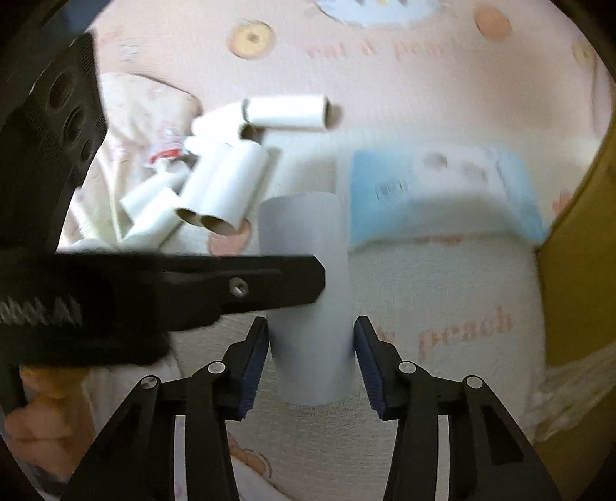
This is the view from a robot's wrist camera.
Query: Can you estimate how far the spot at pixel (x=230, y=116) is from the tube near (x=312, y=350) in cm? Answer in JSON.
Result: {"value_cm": 30.7}
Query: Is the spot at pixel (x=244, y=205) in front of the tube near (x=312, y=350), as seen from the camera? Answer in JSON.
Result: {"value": false}
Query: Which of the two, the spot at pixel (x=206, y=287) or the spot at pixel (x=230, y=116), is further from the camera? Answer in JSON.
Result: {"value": "spot at pixel (x=230, y=116)"}
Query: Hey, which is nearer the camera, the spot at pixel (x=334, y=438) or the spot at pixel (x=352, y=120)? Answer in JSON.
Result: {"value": "spot at pixel (x=334, y=438)"}
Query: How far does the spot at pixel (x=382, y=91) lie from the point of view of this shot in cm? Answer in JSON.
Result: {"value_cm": 22.7}
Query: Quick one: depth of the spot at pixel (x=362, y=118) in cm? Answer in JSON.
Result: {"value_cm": 24.1}
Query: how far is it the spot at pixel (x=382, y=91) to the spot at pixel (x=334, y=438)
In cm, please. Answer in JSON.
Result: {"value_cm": 35.0}
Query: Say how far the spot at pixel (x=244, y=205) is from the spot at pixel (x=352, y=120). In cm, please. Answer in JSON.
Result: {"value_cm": 16.2}
